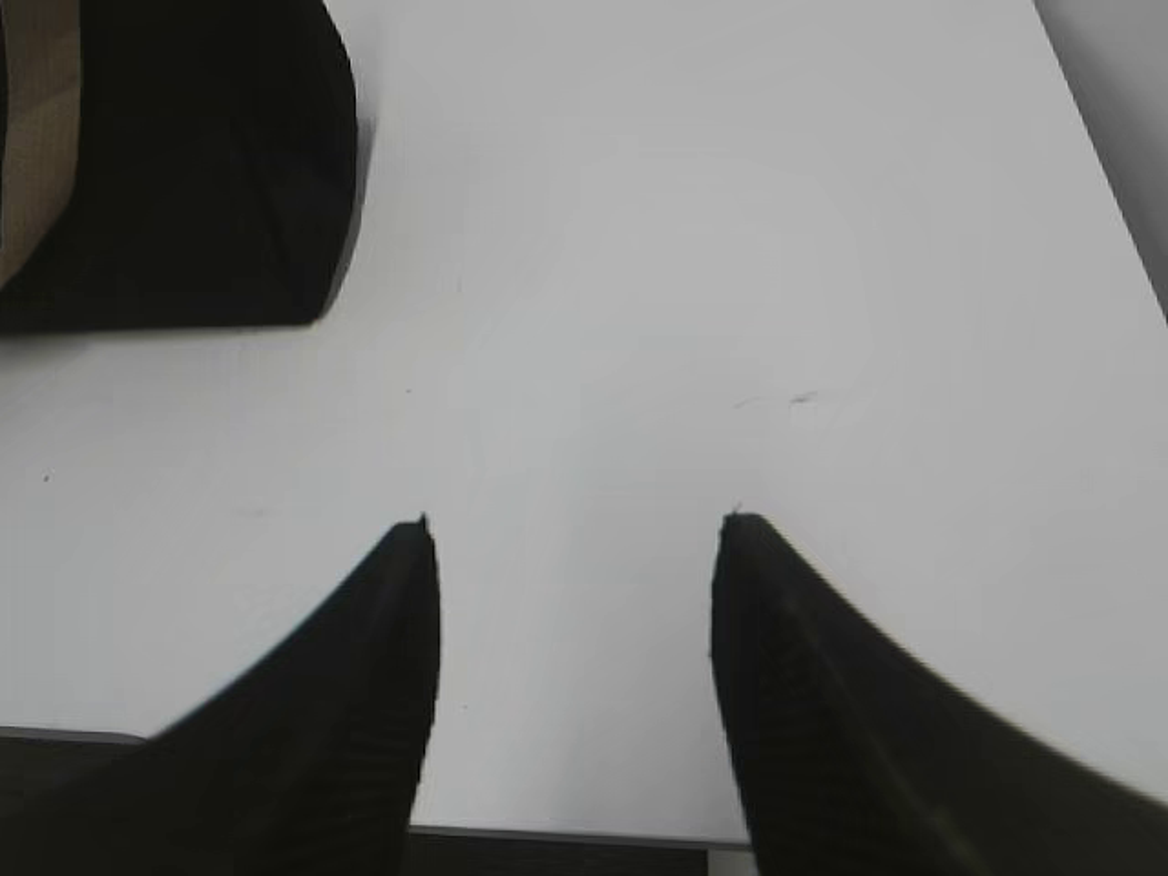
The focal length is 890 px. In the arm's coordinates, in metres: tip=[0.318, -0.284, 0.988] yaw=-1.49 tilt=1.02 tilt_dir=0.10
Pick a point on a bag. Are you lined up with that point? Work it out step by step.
Bag: at (183, 165)
Spot straight below the gripper: (581, 837)
Error right in the image ≈ -0.144 m
Error up in the image ≈ 0.215 m
Image right, in the arm's axes = (cos(yaw), sin(yaw)) = (cos(-1.49), sin(-1.49)) = (0.081, -0.997)
Image up, in the arm's axes = (-sin(yaw), cos(yaw)) = (0.997, 0.081)
Move = error right × image right + error up × image up = -0.144 × (0.081, -0.997) + 0.215 × (0.997, 0.081) = (0.203, 0.161) m
New position = tip + move = (0.318, -0.284) + (0.203, 0.161) = (0.521, -0.123) m
Length of the move = √(0.203² + 0.161²) = 0.259 m
Lined up (within 0.02 m)? 0.259 ≥ 0.02, so no
